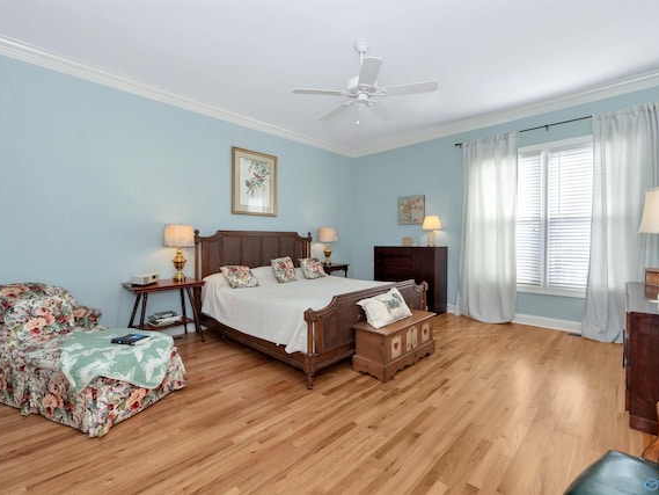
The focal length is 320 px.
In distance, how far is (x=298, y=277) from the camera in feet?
15.2

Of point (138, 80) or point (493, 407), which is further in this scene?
point (138, 80)

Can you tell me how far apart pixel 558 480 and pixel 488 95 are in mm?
3864

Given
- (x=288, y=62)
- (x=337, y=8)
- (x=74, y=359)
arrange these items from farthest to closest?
(x=288, y=62), (x=337, y=8), (x=74, y=359)

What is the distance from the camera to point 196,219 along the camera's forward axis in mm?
4086

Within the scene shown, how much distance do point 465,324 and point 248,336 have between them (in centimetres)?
298

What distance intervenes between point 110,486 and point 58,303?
72.5 inches

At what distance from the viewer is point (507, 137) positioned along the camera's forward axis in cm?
441

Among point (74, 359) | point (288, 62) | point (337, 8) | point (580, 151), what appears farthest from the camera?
point (580, 151)

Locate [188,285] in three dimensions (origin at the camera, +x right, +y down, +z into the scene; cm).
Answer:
(-160, 43, 352)

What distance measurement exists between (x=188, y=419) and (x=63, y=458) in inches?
26.4

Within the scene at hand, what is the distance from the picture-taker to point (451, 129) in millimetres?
4966

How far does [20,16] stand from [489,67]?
13.7ft

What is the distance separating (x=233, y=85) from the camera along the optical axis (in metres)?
3.56

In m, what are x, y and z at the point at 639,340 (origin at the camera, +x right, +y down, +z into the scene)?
(1.96, 0.59, 2.05)

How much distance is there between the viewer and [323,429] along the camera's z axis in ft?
6.76

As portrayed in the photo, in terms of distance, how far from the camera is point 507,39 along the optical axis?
9.20ft

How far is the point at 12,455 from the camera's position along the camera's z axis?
177cm

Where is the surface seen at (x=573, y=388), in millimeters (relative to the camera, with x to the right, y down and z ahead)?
(1980, 1146, 2618)

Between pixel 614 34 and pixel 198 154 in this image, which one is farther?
pixel 198 154

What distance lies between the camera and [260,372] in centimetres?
293

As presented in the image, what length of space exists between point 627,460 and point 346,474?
119 cm

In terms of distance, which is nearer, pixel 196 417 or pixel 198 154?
pixel 196 417
